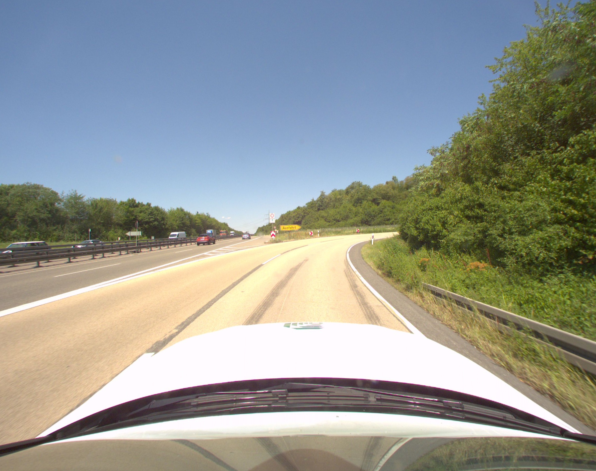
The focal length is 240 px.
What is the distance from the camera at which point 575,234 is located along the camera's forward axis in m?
5.18

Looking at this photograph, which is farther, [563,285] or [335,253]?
[335,253]

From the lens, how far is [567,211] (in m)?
6.04

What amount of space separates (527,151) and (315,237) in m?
26.6

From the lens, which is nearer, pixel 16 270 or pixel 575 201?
pixel 575 201

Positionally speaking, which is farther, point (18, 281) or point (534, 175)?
point (18, 281)

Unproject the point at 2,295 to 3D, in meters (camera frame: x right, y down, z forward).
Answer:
(-7.66, 1.54, 6.36)

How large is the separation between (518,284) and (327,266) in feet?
18.7

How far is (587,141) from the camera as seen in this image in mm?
5812

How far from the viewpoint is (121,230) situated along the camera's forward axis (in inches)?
2751

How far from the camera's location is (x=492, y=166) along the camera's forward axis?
875 cm

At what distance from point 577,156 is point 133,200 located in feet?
305

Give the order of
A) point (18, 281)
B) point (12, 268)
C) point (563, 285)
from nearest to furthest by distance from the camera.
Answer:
1. point (563, 285)
2. point (18, 281)
3. point (12, 268)

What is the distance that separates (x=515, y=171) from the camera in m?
7.33

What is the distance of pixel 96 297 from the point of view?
5.70 metres

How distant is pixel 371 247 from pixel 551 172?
1199 cm

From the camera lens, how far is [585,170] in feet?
17.4

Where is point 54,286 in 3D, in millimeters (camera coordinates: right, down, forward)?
(-7226, 1491, 7276)

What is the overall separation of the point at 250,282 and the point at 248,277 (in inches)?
28.3

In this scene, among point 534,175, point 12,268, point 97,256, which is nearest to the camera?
point 534,175

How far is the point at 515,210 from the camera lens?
6.73 meters

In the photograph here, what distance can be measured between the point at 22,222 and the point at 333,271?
79.5m

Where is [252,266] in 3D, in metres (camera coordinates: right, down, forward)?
(-1.87, 1.24, 9.98)
